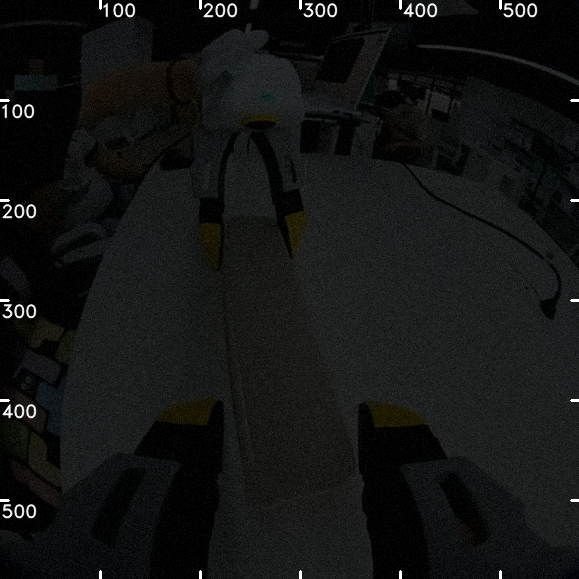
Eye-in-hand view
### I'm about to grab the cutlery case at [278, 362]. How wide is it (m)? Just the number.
0.051

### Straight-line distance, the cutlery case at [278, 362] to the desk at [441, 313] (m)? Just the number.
0.186

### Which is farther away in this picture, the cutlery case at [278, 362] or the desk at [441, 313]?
desk

